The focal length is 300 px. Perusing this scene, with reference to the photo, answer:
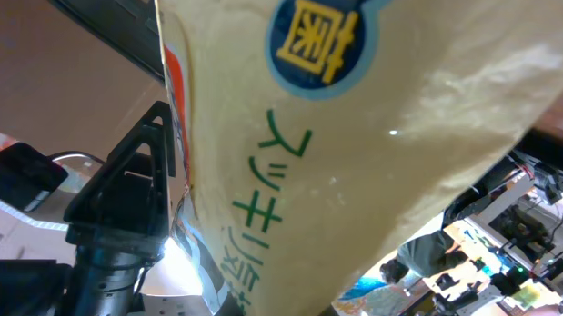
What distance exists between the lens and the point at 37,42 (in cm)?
56.9

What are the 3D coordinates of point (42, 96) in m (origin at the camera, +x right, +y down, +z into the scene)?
(-0.519, -0.133, 0.623)

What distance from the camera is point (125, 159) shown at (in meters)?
0.20

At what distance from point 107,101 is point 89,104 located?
0.04 metres

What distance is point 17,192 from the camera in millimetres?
209

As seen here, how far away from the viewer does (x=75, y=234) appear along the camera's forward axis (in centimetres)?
19.4

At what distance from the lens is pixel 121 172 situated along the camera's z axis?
201mm

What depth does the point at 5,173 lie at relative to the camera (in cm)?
20.6

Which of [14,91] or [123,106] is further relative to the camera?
[123,106]

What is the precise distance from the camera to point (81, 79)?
0.65 metres

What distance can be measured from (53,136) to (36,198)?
0.59 meters

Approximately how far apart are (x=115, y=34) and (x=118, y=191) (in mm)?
240

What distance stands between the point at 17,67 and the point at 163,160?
60.7cm

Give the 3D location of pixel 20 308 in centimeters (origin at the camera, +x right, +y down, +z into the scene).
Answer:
(-18.8, 10.9, 20.8)

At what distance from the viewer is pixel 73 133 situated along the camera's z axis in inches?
27.58

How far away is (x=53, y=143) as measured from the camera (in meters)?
0.69

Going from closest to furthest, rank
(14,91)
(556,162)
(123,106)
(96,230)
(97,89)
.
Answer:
1. (96,230)
2. (556,162)
3. (14,91)
4. (97,89)
5. (123,106)

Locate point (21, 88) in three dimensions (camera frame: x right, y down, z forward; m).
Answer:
(-0.539, -0.144, 0.595)

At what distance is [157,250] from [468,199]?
16.62 inches

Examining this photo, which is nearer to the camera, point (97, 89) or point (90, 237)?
point (90, 237)

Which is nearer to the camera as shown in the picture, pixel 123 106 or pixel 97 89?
pixel 97 89

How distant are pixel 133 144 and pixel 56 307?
146 mm

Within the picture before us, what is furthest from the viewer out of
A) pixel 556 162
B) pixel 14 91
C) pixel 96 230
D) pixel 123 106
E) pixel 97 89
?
pixel 123 106
